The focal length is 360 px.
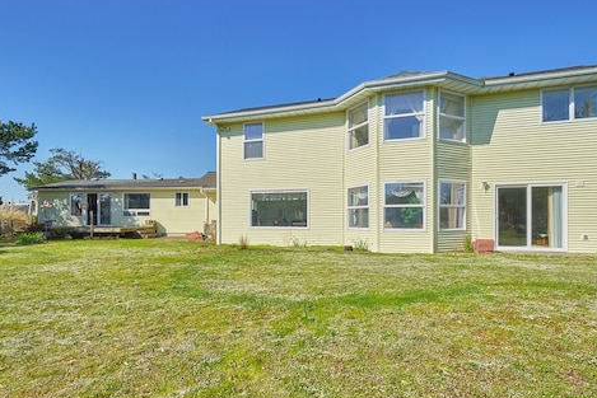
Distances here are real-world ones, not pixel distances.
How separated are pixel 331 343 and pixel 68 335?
277 cm

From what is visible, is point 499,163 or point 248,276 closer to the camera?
point 248,276

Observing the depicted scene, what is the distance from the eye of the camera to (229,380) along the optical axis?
2.63 metres

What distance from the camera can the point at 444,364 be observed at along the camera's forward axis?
2.95 meters

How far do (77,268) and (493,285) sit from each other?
27.6 feet

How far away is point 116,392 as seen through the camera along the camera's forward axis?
2.45 meters

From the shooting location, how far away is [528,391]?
2501 mm

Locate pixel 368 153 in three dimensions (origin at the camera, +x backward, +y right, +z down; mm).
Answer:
(-11445, 2177, -1426)

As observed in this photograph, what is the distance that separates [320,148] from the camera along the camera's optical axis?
12923 millimetres

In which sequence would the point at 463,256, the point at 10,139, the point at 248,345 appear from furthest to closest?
1. the point at 10,139
2. the point at 463,256
3. the point at 248,345

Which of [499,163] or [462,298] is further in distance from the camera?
[499,163]

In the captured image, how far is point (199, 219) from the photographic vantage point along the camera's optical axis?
1937cm

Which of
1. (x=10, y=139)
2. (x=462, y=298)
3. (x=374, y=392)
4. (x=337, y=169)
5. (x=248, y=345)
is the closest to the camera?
(x=374, y=392)

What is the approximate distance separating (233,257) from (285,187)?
13.6 ft

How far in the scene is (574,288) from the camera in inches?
220

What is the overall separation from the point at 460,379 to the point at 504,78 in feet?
35.2

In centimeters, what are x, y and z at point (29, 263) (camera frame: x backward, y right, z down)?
(-861, -677, 164)

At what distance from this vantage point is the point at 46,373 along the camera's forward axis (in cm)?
275

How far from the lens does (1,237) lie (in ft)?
58.9

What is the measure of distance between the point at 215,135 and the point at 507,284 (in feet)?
37.6

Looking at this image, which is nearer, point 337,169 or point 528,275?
point 528,275

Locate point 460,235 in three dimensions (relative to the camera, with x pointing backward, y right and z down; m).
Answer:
(-10.91, 4.83, 1.13)

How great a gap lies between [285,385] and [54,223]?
891 inches
